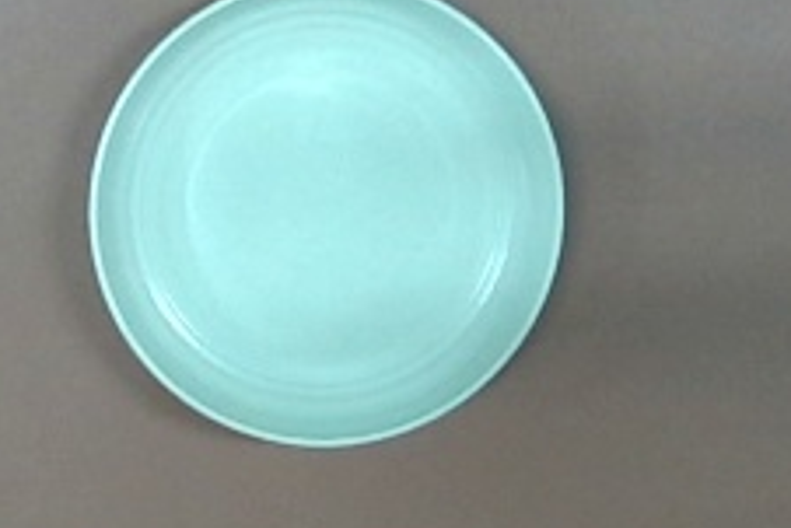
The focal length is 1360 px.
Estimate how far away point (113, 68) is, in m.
0.53
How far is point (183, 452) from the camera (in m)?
0.55
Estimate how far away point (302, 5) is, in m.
0.52
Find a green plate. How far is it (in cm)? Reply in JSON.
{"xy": [327, 187], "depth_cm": 53.4}
